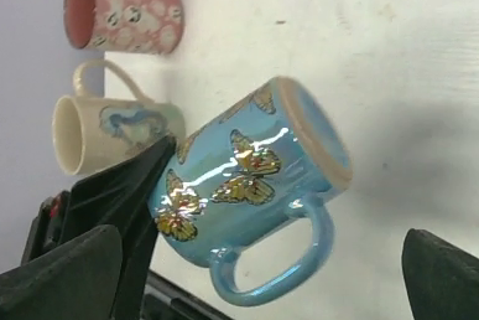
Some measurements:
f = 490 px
[INFO] the cream mug @ (98, 130) lateral offset from the jaws: 19 centimeters to the left
[INFO] remaining TCP advance to the cream mug @ (98, 130): 30 centimeters
